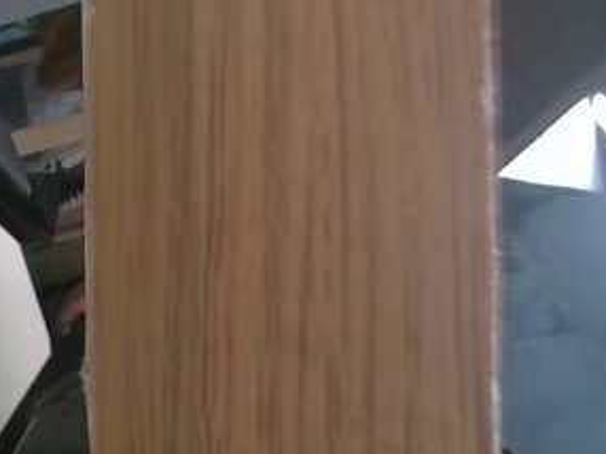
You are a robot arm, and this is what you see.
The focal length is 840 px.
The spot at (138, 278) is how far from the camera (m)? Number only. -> 0.059
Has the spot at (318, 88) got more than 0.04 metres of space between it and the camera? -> yes
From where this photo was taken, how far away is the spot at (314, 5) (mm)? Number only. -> 63
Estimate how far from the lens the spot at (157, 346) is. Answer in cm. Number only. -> 5.8
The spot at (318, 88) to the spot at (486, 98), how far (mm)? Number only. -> 12
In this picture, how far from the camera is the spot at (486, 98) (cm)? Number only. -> 6.4
